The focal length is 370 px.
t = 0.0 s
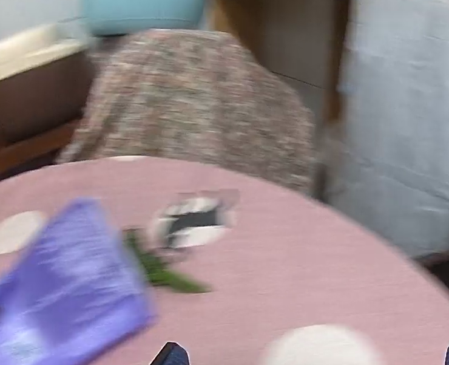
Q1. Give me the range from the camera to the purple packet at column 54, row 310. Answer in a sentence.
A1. Along the camera's viewing axis, the purple packet at column 54, row 310 is 211 millimeters out.

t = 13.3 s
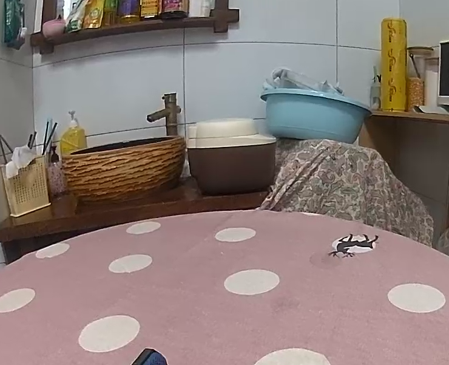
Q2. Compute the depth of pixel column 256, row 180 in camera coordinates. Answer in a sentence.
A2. The range from the camera to pixel column 256, row 180 is 958 millimeters.

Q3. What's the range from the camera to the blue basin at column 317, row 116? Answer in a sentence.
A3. The estimated depth of the blue basin at column 317, row 116 from the camera is 1030 millimeters.

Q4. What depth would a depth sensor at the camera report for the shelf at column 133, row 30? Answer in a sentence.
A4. The range from the camera to the shelf at column 133, row 30 is 1226 millimeters.

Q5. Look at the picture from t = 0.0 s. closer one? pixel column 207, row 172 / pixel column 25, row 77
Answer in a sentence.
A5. Weighing pixel column 207, row 172 against pixel column 25, row 77 for camera distance, the nearer is pixel column 207, row 172.

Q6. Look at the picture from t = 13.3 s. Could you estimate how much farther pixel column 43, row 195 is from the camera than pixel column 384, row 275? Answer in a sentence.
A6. Behind pixel column 384, row 275, at a greater camera distance, sits pixel column 43, row 195, by 630 millimeters.

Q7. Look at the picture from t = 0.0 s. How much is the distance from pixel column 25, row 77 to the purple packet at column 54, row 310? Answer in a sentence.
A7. The real-world distance between pixel column 25, row 77 and the purple packet at column 54, row 310 is approximately 488 millimeters.

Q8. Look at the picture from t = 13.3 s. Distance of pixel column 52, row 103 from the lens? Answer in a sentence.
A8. The camera's distance to pixel column 52, row 103 comes out to 1285 millimeters.

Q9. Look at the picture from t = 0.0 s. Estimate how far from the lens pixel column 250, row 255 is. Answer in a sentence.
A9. Pixel column 250, row 255 appears at a camera distance of 285 millimeters.

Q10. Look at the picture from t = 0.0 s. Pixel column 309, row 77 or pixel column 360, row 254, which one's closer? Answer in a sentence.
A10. Out of pixel column 360, row 254 and pixel column 309, row 77, closest to the camera is pixel column 360, row 254.

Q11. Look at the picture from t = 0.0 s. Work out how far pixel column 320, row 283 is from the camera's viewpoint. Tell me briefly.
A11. Pixel column 320, row 283 is at a depth of 251 millimeters.

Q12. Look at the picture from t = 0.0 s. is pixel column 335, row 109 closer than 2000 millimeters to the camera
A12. Yes

